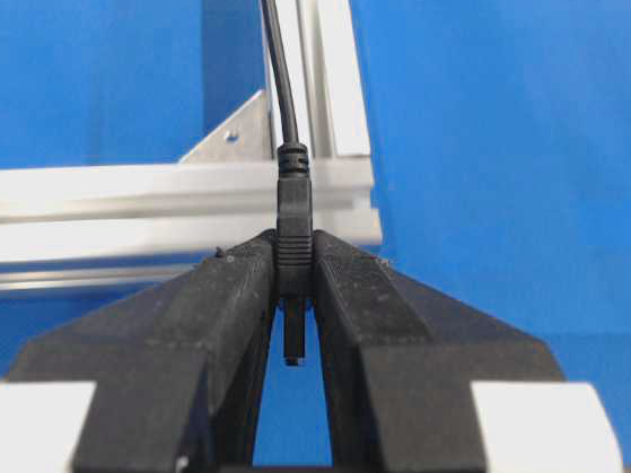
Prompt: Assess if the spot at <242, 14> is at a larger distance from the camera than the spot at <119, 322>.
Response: Yes

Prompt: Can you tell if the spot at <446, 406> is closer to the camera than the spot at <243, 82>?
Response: Yes

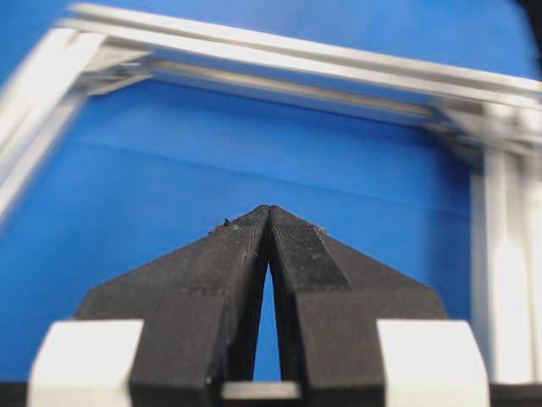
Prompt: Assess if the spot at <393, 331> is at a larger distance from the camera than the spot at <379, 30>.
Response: No

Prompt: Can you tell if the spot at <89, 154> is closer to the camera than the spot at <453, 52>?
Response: Yes

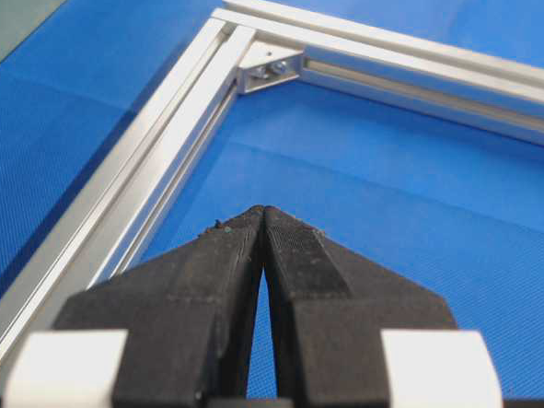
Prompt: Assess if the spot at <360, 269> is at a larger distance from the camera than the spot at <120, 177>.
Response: No

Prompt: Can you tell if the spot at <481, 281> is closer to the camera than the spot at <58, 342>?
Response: No

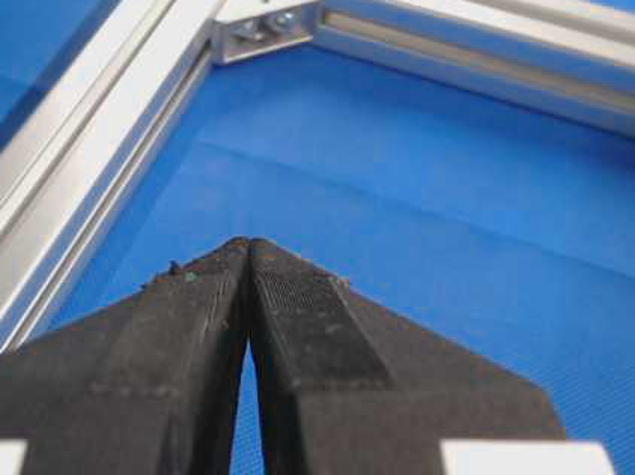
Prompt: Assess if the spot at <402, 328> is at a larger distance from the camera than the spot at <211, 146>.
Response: No

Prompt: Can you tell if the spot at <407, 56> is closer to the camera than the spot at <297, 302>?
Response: No

